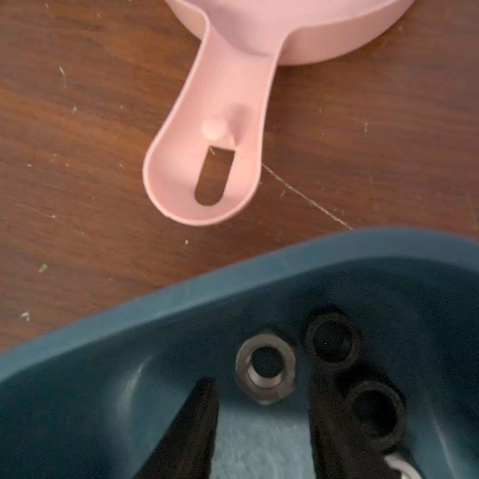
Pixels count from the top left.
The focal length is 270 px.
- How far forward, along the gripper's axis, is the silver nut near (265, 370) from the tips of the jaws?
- 0.017 m more.
